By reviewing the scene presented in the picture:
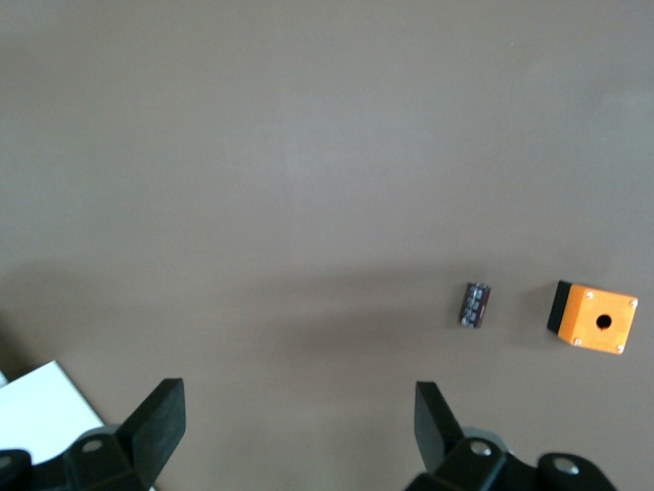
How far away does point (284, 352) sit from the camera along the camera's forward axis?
603mm

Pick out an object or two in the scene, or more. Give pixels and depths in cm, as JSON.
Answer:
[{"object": "box", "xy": [596, 320], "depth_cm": 52.0}]

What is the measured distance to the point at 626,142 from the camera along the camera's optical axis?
549 millimetres

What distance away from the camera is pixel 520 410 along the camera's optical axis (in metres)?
0.604

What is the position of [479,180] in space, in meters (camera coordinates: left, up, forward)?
(-0.214, 0.095, 0.562)

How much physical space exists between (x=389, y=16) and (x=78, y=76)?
44.9 cm

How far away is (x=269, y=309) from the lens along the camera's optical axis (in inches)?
23.44

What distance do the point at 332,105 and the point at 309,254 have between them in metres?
0.213

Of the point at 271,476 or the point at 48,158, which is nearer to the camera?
the point at 48,158

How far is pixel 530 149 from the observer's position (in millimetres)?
555

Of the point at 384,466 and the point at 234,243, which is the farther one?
the point at 384,466

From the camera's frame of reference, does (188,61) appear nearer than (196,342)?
Yes

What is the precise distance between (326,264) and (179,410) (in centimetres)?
44.5

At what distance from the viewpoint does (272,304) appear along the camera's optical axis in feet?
1.950

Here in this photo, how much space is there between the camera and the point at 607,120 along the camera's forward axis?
1.793ft

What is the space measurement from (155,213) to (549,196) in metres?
0.572

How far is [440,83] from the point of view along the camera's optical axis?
1.795 feet

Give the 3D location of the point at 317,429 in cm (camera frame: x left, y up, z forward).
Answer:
(1.9, -28.5, 61.8)
